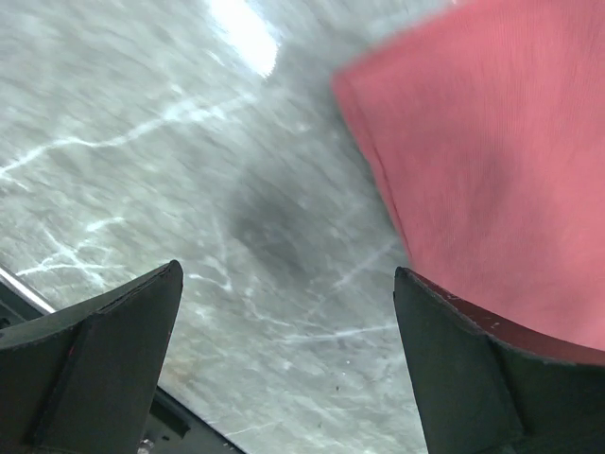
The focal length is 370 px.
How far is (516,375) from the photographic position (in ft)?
0.21

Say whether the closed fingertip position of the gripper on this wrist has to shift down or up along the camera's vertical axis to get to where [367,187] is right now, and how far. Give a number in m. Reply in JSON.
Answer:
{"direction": "up", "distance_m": 0.035}

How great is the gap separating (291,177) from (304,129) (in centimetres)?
2.2

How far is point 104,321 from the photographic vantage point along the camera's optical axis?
9.2cm

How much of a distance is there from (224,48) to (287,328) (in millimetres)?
143

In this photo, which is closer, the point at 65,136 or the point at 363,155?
the point at 363,155

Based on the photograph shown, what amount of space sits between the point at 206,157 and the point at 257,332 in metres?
0.11

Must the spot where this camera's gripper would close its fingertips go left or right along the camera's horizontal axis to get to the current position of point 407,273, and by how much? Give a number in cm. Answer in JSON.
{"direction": "right", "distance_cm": 4.4}

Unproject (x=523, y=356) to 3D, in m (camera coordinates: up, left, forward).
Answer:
(-0.022, -0.038, 0.063)

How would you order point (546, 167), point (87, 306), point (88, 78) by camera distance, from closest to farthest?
point (87, 306)
point (546, 167)
point (88, 78)

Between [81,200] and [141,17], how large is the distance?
10.0cm

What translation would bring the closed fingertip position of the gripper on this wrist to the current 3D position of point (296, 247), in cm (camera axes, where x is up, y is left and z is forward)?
(0.9, -0.4, 2.8)

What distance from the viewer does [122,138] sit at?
0.17 meters

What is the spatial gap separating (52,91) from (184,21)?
0.07m

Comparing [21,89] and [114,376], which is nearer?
[114,376]

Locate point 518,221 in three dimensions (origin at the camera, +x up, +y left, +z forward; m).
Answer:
(0.003, -0.088, 0.148)

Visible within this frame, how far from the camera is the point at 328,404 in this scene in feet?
0.77

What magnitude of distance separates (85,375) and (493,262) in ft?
0.51

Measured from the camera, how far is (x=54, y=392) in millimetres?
74

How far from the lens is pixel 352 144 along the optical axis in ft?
0.48

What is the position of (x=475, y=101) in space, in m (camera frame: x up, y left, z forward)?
(0.045, -0.061, 0.129)

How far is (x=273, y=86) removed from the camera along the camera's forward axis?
0.14m

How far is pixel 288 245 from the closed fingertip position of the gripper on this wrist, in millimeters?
30

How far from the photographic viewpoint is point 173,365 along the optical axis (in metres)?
0.25

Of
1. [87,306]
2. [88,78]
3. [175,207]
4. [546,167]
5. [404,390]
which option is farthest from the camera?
[404,390]

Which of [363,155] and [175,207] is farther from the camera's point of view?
[175,207]

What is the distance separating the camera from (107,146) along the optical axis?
171 millimetres
